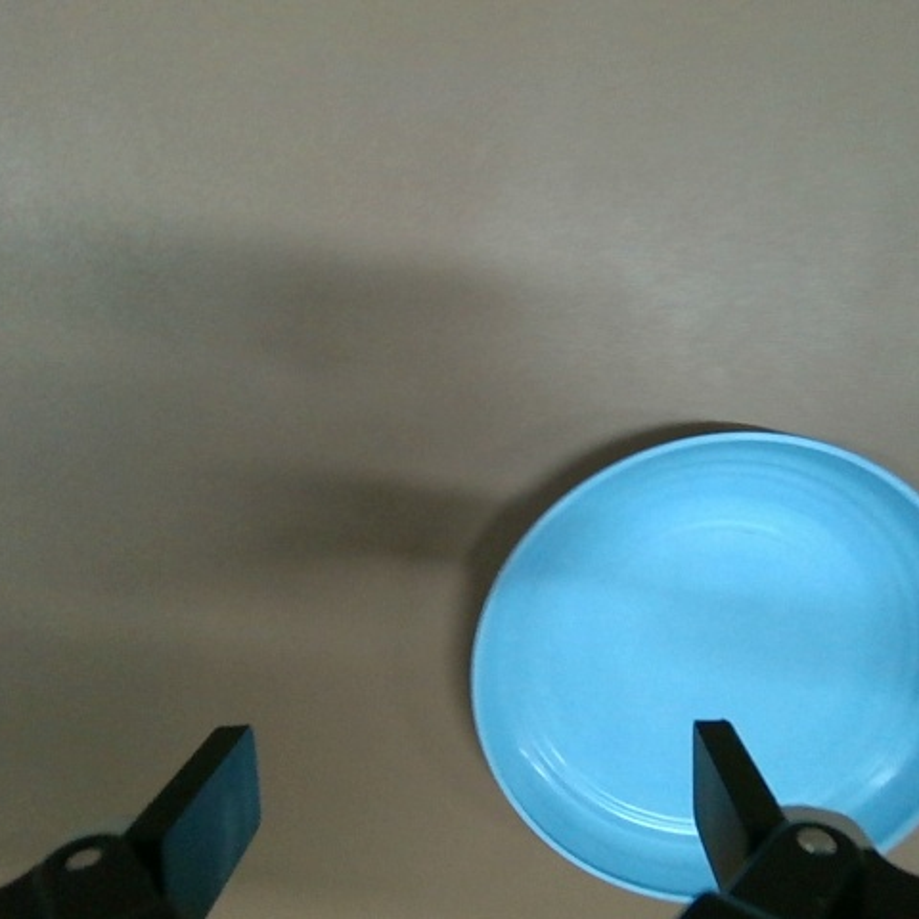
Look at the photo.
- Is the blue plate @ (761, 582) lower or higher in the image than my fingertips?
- higher
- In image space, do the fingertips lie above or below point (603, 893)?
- above
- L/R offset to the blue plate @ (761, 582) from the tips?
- 105 mm right
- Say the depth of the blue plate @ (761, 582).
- 292 mm
